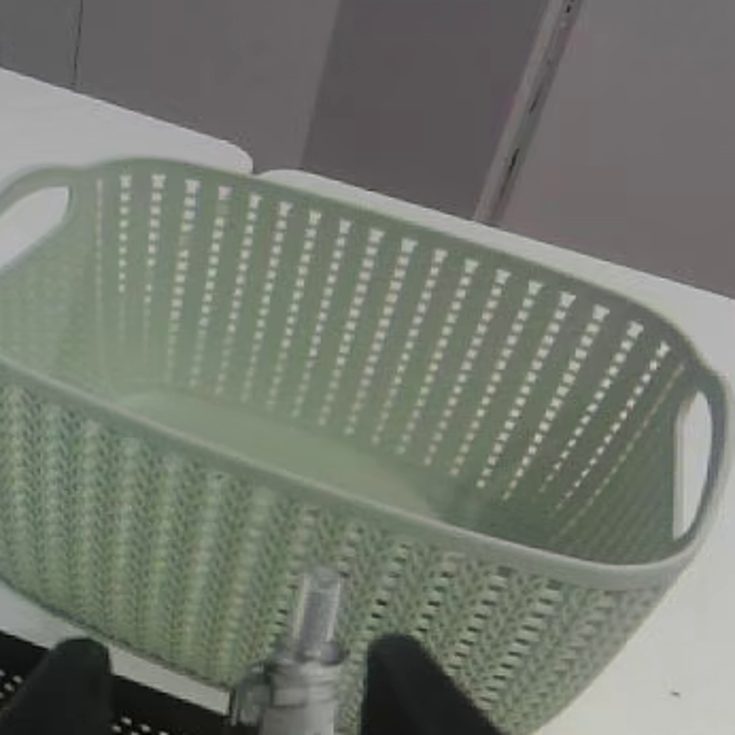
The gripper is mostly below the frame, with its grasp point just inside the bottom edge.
What's the along-axis gap between the gripper tips and the basket at (234, 381) (millimeters)? A rough figure will do.
Estimated 286 millimetres.

